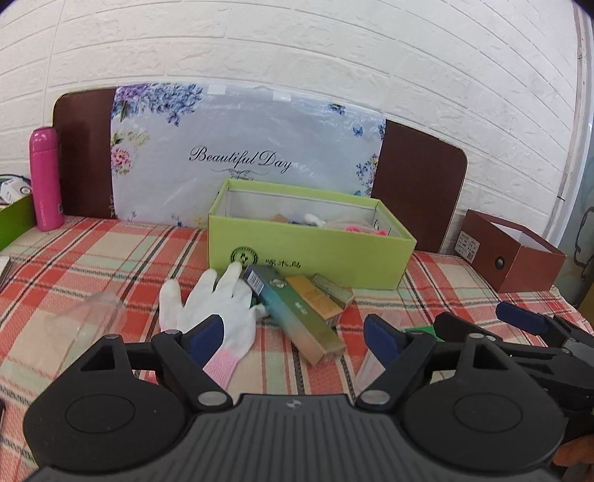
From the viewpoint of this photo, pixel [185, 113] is 15.2 in away.
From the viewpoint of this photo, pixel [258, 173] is 17.9 in away.
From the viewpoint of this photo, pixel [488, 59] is 15.0 in away.
